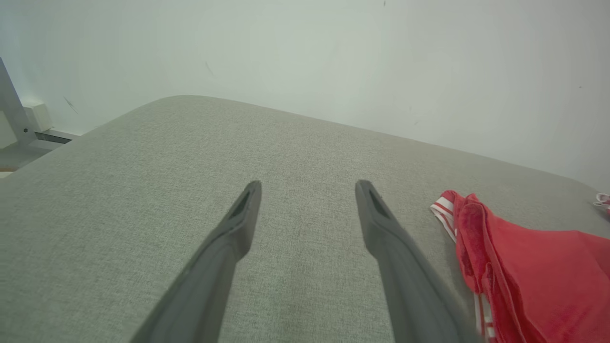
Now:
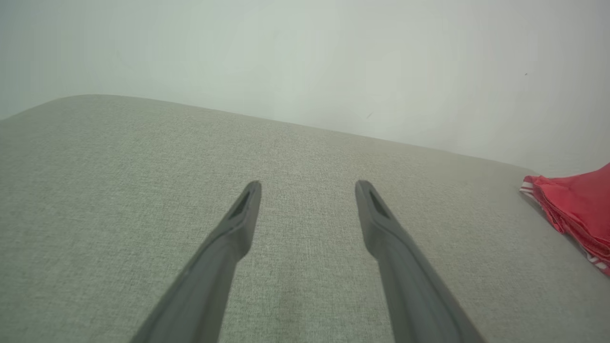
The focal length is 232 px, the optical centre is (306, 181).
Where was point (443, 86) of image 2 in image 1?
[494, 96]
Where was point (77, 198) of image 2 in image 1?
[208, 164]
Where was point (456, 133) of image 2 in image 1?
[507, 143]
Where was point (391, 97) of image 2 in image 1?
[441, 105]
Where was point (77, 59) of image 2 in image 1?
[175, 67]
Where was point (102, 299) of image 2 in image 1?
hidden
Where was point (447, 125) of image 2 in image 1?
[497, 134]
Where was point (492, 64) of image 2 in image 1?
[546, 76]
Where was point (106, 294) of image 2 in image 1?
hidden
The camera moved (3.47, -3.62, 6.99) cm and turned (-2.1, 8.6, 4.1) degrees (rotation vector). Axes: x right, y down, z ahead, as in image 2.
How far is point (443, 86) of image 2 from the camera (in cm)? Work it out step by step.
Match in image 1: (494, 96)
Lens distortion: small
With the camera's turn undone = (494, 96) rotated by (2.1, -8.6, -4.1) degrees = (438, 84)
Parallax in x = 438 - 443 = -5 px, too small to triangulate
Estimated depth ≈ 59.3 cm
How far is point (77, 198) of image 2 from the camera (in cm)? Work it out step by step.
Match in image 1: (208, 164)
Lens distortion: too large to triangulate
Estimated depth ≈ 18.9 cm
